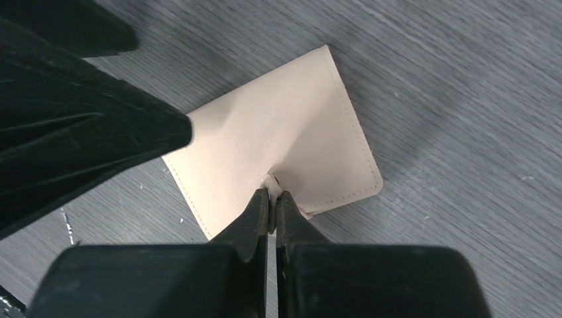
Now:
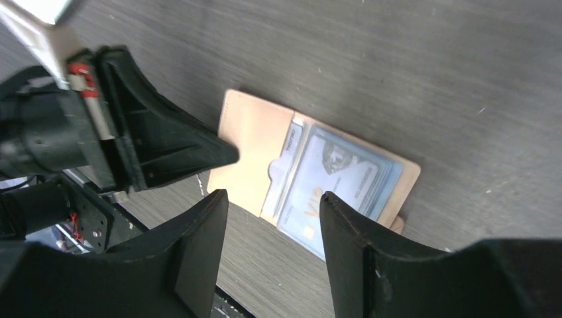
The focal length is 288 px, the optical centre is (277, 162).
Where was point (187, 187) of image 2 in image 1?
[51, 231]
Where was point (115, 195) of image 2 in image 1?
moved
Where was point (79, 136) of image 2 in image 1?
out of view
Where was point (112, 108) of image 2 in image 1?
moved
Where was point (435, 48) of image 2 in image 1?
[390, 138]
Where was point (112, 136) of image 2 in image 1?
out of view
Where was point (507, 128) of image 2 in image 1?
[447, 242]
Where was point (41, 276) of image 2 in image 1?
on the gripper
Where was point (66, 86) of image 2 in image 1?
out of view
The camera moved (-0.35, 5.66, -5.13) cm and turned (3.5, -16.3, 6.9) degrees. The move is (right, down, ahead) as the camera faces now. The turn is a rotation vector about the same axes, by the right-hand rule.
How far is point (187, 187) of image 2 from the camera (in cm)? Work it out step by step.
Same point in image 1: (51, 231)
Lens distortion: small
Without the rotation = (51, 231) rotated by (-3.5, 16.3, -6.9) degrees = (168, 257)
Parallax in y = 257 - 187 = 70 px
Pixels from centre = 257 - 162 = 95 px
Depth = (focal length * move down - pixels from centre * move ahead) / parallax = (288 * 5.66 - 95 * (-5.13)) / 70 = (1630.08 - (-487.35)) / 70 = 2117.43 / 70 = 30.2 cm
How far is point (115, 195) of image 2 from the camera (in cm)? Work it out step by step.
Same point in image 1: it moved, so can't triangulate
Estimated depth ≈ 20.4 cm
